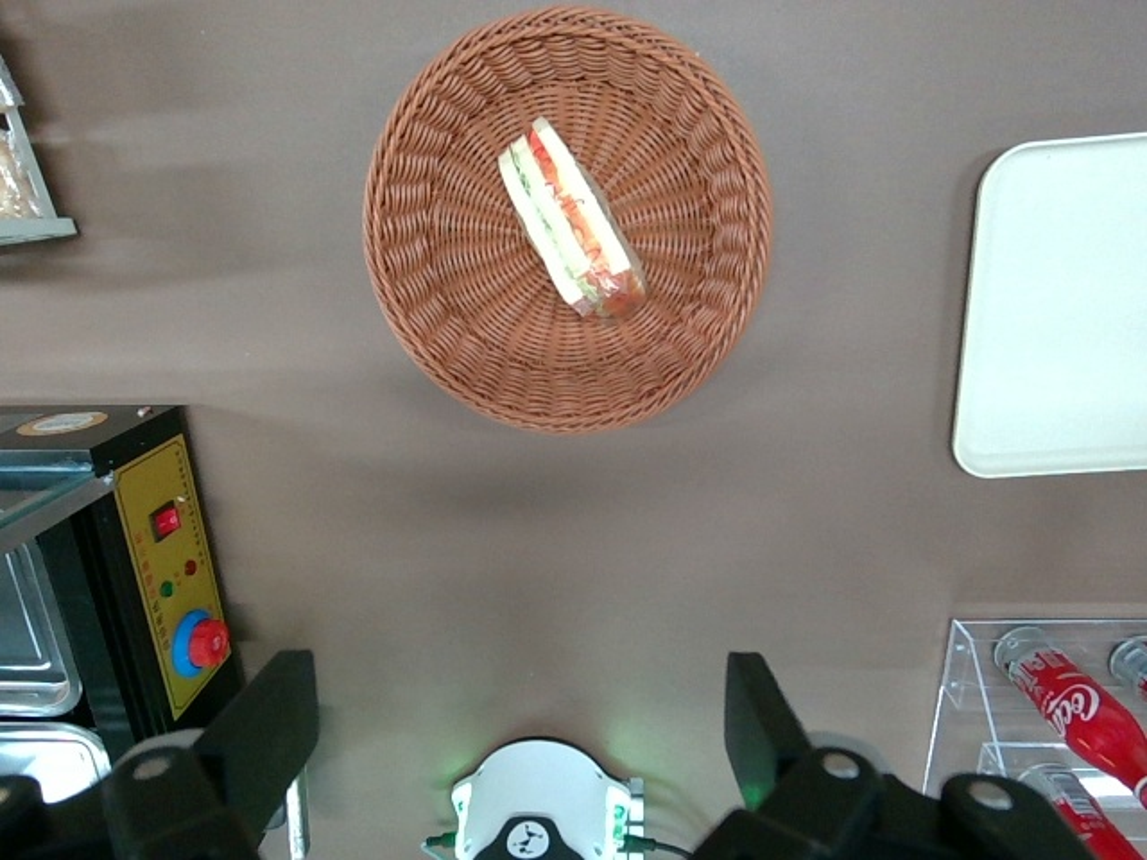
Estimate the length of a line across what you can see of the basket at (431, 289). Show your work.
Real size: about 29.0 cm
Edge pixels: (364, 220), (771, 220)
Size in the image = 771 - 364 = 407 px
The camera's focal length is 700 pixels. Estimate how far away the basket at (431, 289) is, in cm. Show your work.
Depth = focal length * real size / size in the image = 700 * 29.0 / 407 = 49.9 cm
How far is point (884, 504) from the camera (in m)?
0.61
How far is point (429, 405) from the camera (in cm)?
60.2
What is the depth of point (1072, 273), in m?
0.54
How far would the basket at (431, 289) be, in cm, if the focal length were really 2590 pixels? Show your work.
Depth = focal length * real size / size in the image = 2590 * 29.0 / 407 = 184.5 cm
